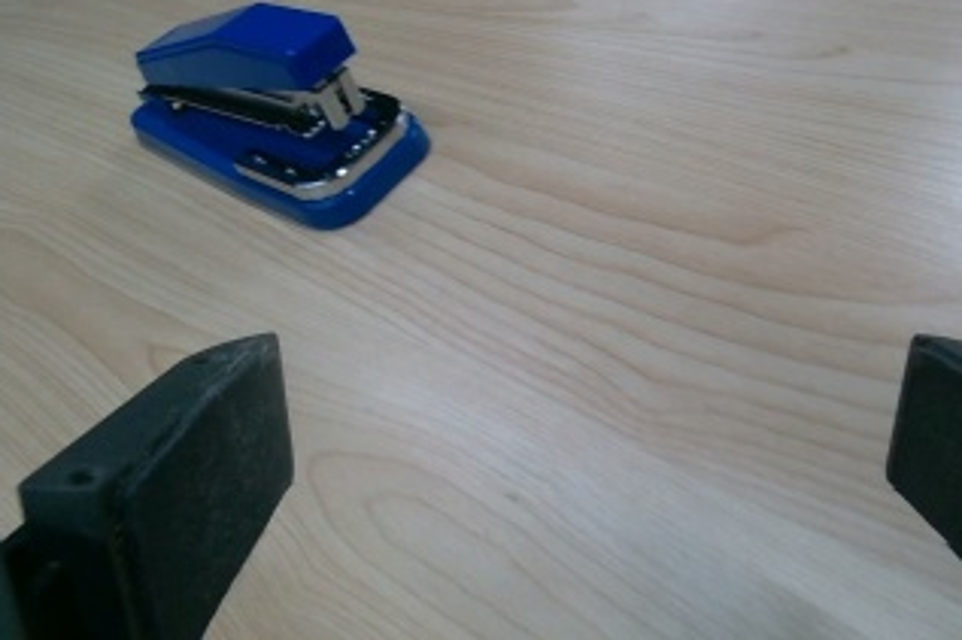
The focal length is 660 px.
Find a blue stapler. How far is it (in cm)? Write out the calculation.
Location: (256, 113)
Edge pixels: (162, 39), (408, 171)
Size in pixels = √((408 - 162)² + (171 - 39)²) = 279 px
Real size ≈ 10.4 cm
Distance from the camera = focal length × real size / size in pixels = 660 × 10.4 / 279 = 24.6 cm
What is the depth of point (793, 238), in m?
0.192
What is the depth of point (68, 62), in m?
0.345
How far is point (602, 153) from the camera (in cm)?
23.0
